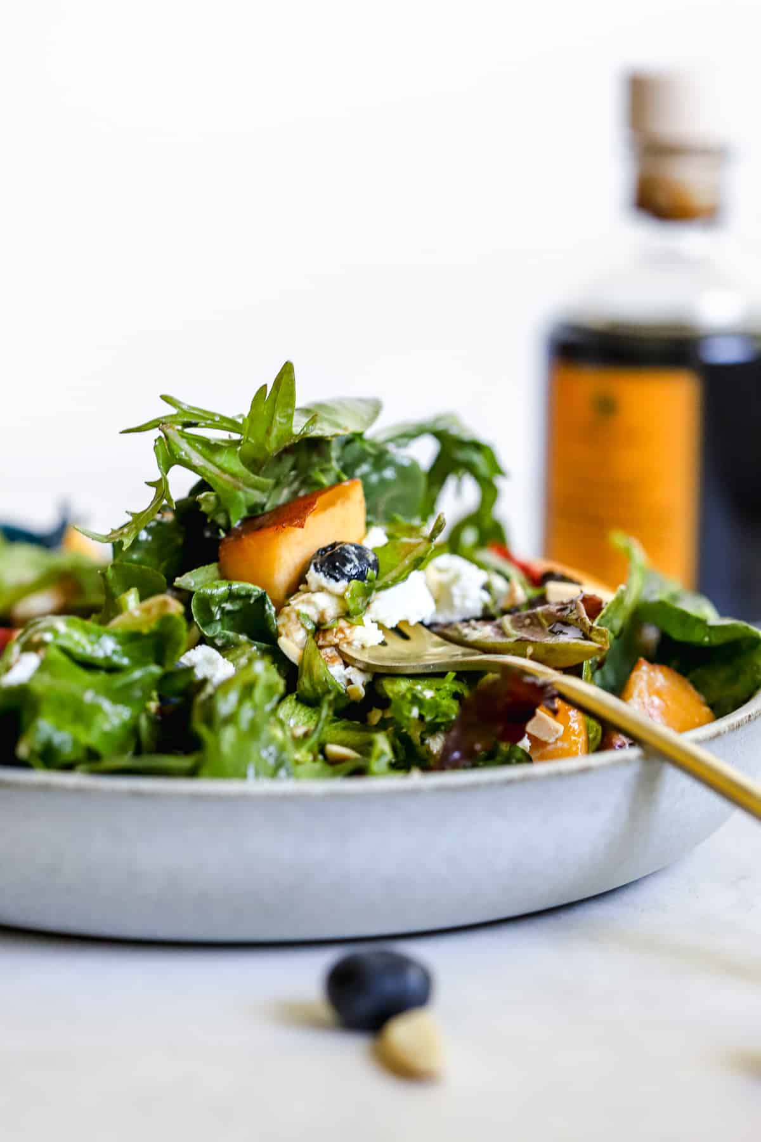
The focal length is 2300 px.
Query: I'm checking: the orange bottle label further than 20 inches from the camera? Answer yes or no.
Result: yes
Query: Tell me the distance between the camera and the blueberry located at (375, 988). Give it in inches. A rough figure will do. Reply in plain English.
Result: The distance from the camera to the blueberry located at (375, 988) comes out to 13 inches.
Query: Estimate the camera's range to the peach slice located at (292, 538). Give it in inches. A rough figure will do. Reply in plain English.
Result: Along the camera's viewing axis, the peach slice located at (292, 538) is 16 inches out.
